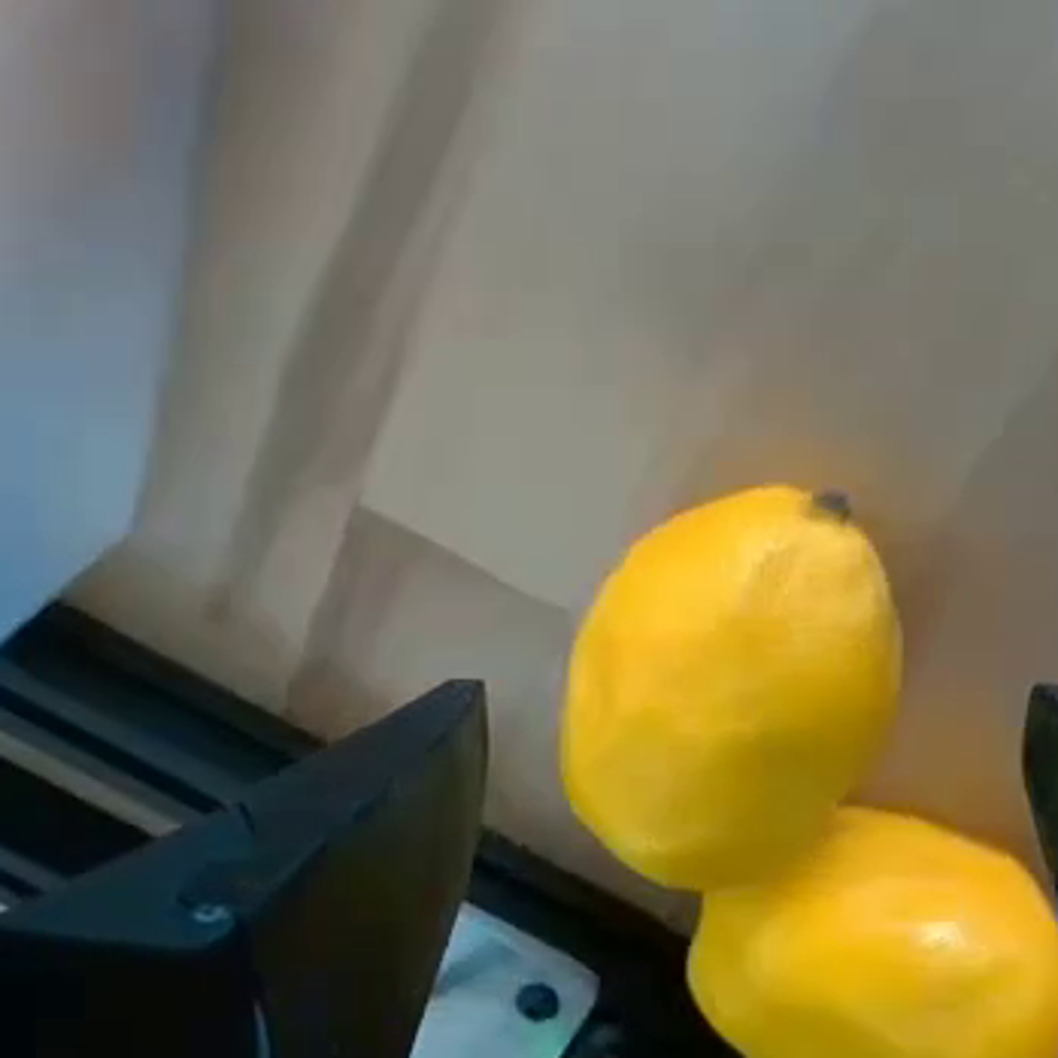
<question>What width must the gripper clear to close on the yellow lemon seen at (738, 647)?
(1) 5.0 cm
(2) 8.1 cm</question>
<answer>1</answer>
